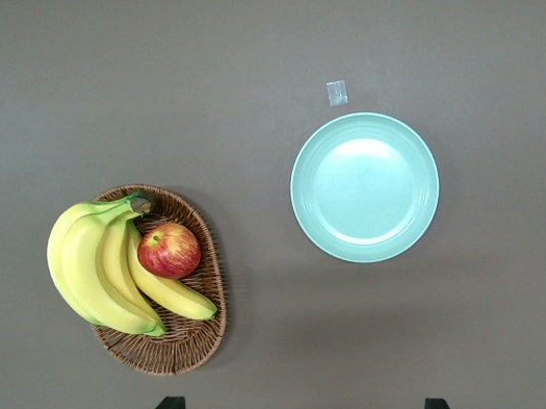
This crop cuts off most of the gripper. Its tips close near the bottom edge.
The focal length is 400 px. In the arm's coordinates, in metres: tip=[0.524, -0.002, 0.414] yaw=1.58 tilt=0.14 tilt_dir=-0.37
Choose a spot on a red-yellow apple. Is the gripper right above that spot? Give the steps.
Red-yellow apple: at (167, 252)
Where the gripper would land: (339, 234)
Error right in the image ≈ -0.217 m
Error up in the image ≈ -0.008 m
Image right, in the arm's axes = (cos(yaw), sin(yaw)) = (cos(1.58), sin(1.58)) = (-0.009, 1.000)
Image up, in the arm's axes = (-sin(yaw), cos(yaw)) = (-1.000, -0.009)
Move = error right * image right + error up * image up = -0.217 * (-0.009, 1.000) + (-0.008) * (-1.000, -0.009) = (0.010, -0.217) m
Goal = tip + move = (0.524, -0.002) + (0.010, -0.217) = (0.534, -0.219) m
Distance to move = sqrt(0.010^2 + (-0.217)^2) = 0.217 m
Lined up (within 0.02 m)? 0.217 >= 0.02, so no
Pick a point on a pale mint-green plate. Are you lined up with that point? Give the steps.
Pale mint-green plate: at (364, 187)
Where the gripper would land: (339, 234)
Error right in the image ≈ 0.036 m
Error up in the image ≈ 0.064 m
Image right, in the arm's axes = (cos(yaw), sin(yaw)) = (cos(1.58), sin(1.58)) = (-0.009, 1.000)
Image up, in the arm's axes = (-sin(yaw), cos(yaw)) = (-1.000, -0.009)
Move = error right * image right + error up * image up = 0.036 * (-0.009, 1.000) + 0.064 * (-1.000, -0.009) = (-0.064, 0.035) m
Goal = tip + move = (0.524, -0.002) + (-0.064, 0.035) = (0.460, 0.033) m
Distance to move = sqrt((-0.064)^2 + 0.035^2) = 0.073 m
Lined up (within 0.02 m)? 0.073 >= 0.02, so no
